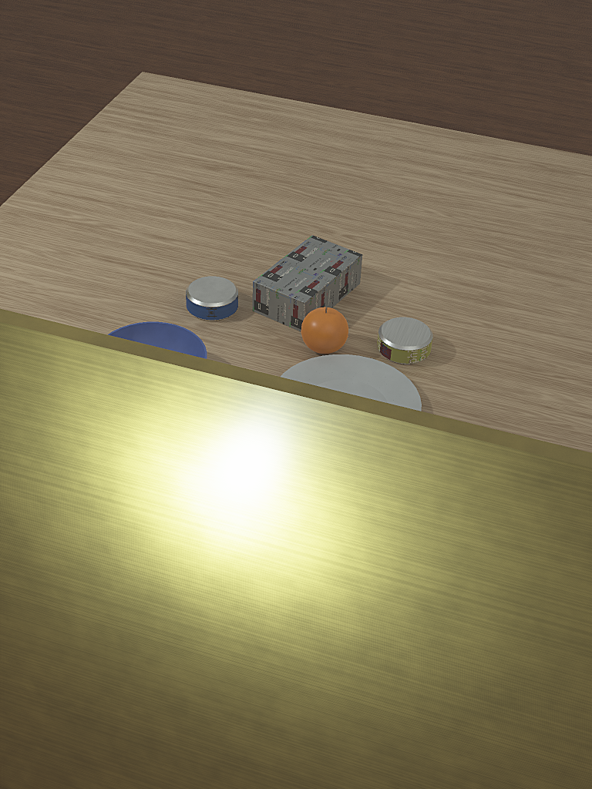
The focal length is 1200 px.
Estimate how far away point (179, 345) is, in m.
1.831
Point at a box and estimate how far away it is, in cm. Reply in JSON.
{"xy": [306, 281], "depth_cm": 192.1}
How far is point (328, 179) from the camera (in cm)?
229.9
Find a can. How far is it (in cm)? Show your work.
Pixel: (405, 340)
Edges: (377, 336), (431, 344)
Size in pixels = sqrt((431 - 377)^2 + (344 - 336)^2) = 55 px
Physical size: about 8.3 cm
Depth = focal length * physical size / size in pixels = 1200 * 8.3 / 55 = 181.1 cm
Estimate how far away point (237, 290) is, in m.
1.941
